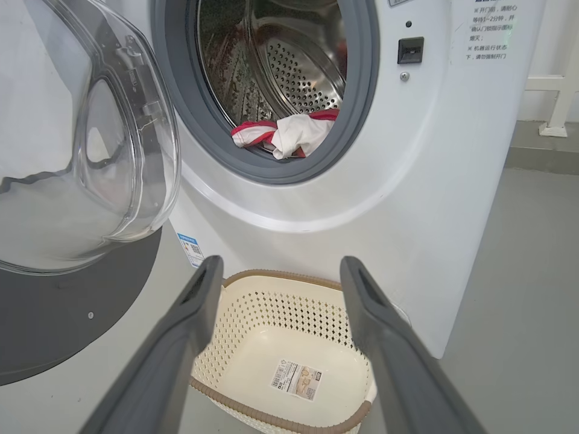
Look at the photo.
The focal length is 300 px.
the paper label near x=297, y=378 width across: 0.052 metres
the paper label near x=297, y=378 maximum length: 0.084 metres
